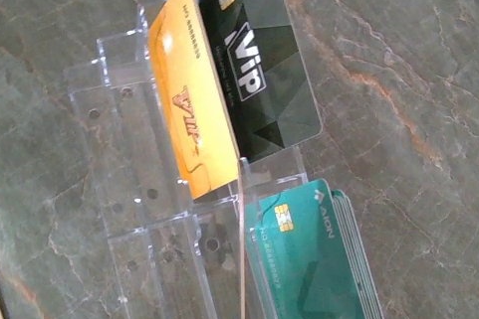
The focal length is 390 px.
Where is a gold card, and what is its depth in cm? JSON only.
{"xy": [188, 85], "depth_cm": 17.7}
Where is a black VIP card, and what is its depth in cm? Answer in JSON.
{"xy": [244, 11], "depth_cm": 16.4}
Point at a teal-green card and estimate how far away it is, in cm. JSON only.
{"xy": [299, 244], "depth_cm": 15.5}
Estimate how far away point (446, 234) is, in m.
0.267
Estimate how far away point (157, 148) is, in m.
0.248
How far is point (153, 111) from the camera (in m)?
0.250
